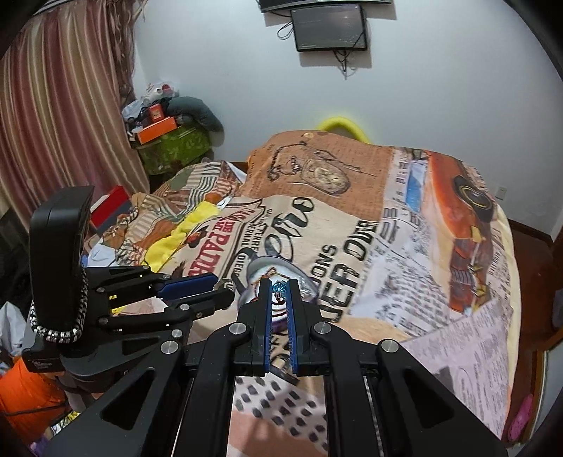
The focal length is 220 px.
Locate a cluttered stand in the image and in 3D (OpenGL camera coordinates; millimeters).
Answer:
(169,140), at (-734, 643, -1290)

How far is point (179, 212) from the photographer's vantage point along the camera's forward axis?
0.90 m

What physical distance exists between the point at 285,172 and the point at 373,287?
1.199 ft

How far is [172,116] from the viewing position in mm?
1230

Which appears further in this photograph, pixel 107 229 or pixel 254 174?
pixel 107 229

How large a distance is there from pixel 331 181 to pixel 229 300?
0.42 m

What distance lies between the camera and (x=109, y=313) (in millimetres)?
109

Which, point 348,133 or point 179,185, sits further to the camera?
point 348,133

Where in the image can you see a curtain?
(63, 105)

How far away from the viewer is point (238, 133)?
1.53m

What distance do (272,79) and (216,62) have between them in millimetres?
462

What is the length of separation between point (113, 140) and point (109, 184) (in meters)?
0.37

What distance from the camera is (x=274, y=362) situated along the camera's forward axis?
192mm

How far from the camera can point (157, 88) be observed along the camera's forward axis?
1.20 meters

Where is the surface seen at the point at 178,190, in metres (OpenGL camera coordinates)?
(-0.482, 0.212, -1.002)

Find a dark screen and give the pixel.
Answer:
[330, 27]

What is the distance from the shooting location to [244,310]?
93mm

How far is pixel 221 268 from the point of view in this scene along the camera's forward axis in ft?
1.07

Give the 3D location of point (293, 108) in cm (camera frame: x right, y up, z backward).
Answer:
(12.2, 79.8, -122.8)

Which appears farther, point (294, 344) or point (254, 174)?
point (254, 174)
